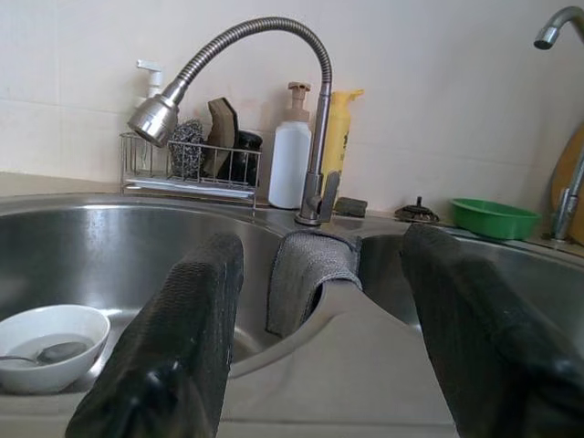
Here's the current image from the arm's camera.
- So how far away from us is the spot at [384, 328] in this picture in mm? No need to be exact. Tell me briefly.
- About 266 mm.
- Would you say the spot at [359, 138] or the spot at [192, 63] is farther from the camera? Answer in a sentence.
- The spot at [359, 138] is farther.
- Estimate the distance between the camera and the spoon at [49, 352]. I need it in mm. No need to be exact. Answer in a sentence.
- The camera is 396 mm from the spoon at [49, 352].
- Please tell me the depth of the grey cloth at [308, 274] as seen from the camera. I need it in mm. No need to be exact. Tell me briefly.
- Around 370 mm.
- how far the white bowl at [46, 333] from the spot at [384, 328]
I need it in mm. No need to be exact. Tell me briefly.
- Close to 373 mm.
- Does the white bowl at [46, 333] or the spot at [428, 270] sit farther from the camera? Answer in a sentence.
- I'd go with the white bowl at [46, 333].
